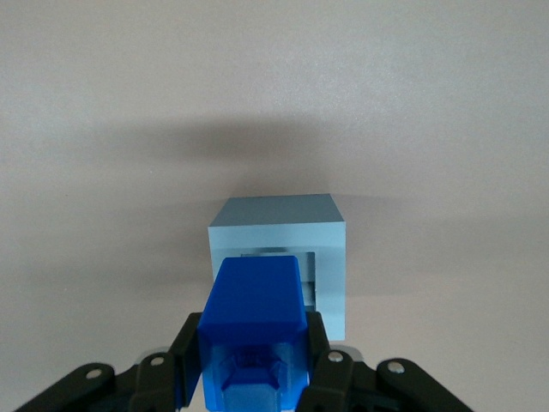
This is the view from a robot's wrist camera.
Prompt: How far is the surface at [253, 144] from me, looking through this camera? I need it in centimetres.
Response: It's 28.0 cm away.

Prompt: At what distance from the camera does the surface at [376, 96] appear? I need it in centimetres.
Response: That's 26.8 cm.

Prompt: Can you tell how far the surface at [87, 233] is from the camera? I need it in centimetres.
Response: Approximately 30.5 cm.

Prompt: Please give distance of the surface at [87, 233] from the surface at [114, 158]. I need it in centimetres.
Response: Close to 7.8 cm.

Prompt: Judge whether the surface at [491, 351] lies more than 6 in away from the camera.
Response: yes

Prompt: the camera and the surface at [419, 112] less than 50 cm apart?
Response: yes

